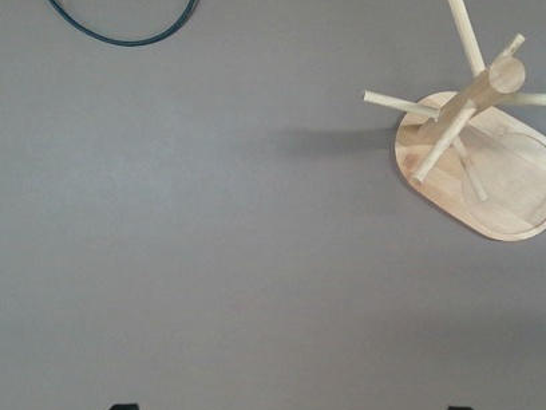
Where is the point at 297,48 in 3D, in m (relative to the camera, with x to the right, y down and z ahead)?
(0.031, -0.186, 0.636)

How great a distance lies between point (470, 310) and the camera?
60.9cm

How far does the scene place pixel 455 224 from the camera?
2.010 feet

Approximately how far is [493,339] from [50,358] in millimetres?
554

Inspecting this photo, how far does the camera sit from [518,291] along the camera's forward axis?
23.73 inches

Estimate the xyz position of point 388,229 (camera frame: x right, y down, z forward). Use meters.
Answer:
(0.141, 0.030, 0.622)

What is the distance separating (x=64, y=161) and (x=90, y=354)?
0.791ft

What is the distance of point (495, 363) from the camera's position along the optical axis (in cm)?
60.5

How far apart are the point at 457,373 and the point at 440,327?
2.40 inches

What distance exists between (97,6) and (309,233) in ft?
1.24

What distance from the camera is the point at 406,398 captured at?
0.62 metres

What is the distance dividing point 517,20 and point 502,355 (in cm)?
40.6

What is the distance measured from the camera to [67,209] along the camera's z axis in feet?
2.19

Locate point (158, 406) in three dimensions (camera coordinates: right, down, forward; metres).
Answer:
(-0.143, 0.254, 0.652)

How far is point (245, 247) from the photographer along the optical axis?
642 millimetres

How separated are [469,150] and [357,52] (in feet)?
0.58

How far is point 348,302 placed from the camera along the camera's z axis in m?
0.63

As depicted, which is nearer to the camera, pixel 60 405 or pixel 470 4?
pixel 470 4

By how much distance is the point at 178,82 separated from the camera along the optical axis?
0.65 metres
